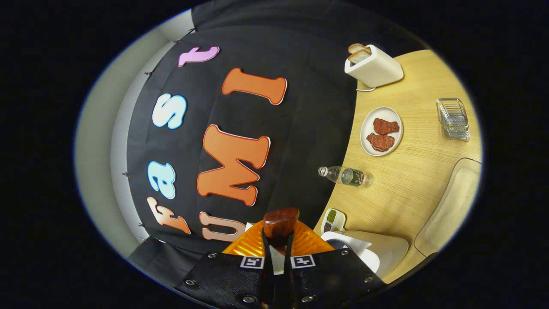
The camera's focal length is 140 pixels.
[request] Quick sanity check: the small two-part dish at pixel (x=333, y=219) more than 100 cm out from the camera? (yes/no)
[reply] no
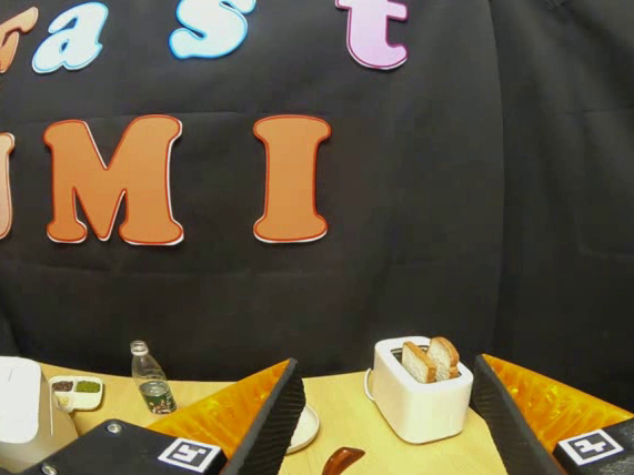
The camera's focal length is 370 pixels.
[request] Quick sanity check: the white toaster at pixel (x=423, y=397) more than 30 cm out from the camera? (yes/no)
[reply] yes
